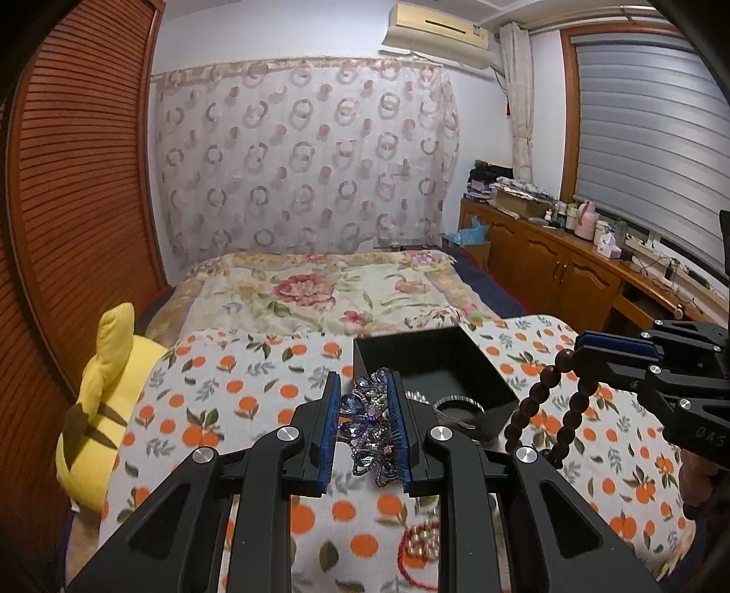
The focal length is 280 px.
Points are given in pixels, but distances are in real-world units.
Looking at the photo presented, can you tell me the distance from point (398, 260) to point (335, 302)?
52.4 cm

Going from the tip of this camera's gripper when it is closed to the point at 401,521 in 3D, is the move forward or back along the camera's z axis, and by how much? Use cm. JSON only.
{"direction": "forward", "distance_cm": 4.6}

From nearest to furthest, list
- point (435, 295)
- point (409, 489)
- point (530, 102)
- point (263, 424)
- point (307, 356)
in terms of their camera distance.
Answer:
point (409, 489) < point (263, 424) < point (307, 356) < point (435, 295) < point (530, 102)

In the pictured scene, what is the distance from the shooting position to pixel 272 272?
4.115 ft

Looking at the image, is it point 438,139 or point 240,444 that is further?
point 438,139

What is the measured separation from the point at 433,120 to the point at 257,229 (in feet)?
5.200

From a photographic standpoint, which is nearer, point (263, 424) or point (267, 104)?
point (263, 424)

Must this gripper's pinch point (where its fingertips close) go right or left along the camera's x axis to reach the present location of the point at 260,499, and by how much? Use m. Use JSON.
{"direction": "left", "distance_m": 0.025}

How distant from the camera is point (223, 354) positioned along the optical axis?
34.1 cm

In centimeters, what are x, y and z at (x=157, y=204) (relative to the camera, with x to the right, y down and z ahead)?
(-154.8, -79.5, 155.6)

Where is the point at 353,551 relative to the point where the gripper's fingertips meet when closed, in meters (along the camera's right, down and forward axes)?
(-0.008, 0.146, 0.022)

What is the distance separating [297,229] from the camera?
2.000 meters

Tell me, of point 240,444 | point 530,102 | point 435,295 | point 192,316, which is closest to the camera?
point 240,444

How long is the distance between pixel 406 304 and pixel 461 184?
1624mm

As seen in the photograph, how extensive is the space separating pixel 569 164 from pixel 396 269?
5.080 feet

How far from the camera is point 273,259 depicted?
1349 millimetres

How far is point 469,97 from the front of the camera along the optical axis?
1695 mm

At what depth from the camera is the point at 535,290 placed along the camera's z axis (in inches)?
59.03

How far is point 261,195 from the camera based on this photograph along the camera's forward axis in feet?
5.909

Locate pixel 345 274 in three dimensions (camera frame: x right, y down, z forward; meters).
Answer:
(-0.089, -0.164, 1.257)

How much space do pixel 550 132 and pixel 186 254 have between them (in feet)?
9.675

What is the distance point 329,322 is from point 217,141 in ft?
5.405

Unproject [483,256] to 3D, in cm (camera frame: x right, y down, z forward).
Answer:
(85.7, -39.3, 187.0)

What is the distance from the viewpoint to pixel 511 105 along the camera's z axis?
1555 mm

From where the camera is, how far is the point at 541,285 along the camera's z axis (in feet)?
4.741

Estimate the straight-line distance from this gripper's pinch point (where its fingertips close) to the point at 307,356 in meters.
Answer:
0.232

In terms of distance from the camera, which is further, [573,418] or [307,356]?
[307,356]
